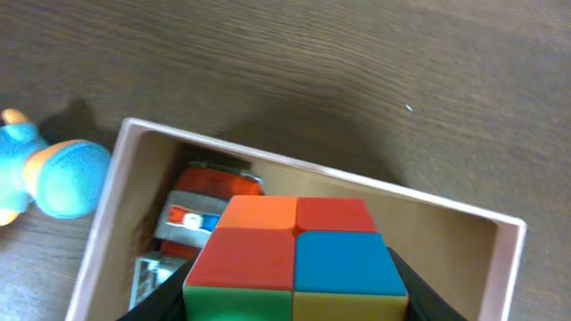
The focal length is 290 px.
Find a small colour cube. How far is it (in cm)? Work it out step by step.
Location: (326, 214)
Edges: (296, 214), (369, 215)
Span in the image = √((369 − 296)² + (215 − 214)²) = 73 px
True span ≈ 2.4 cm
Depth = focal length × true span / span in the image = 290 × 2.4 / 73 = 9.5 cm
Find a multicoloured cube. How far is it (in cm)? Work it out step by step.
Location: (294, 264)
Edges: (197, 258), (391, 258)
Span in the image = 391 − 197 = 194 px
True span ≈ 5.0 cm
Depth = focal length × true span / span in the image = 290 × 5.0 / 194 = 7.5 cm
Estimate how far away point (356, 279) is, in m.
0.068
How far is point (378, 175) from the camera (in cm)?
23.2
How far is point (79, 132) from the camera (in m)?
0.230
